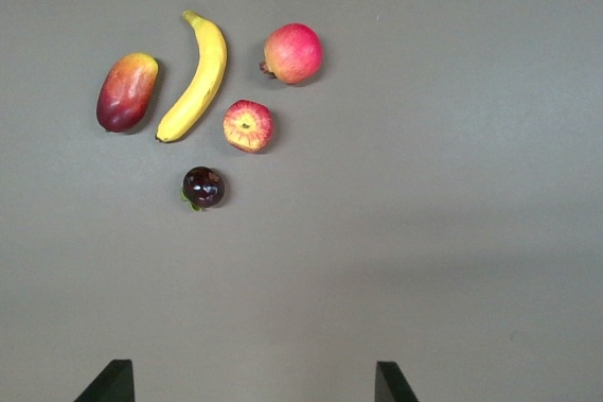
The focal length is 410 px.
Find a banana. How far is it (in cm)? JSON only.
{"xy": [197, 95], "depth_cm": 58.1}
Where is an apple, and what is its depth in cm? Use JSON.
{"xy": [247, 122], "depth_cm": 55.9}
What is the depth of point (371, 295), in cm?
64.6
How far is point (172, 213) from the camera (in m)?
0.64
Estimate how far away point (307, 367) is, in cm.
66.8
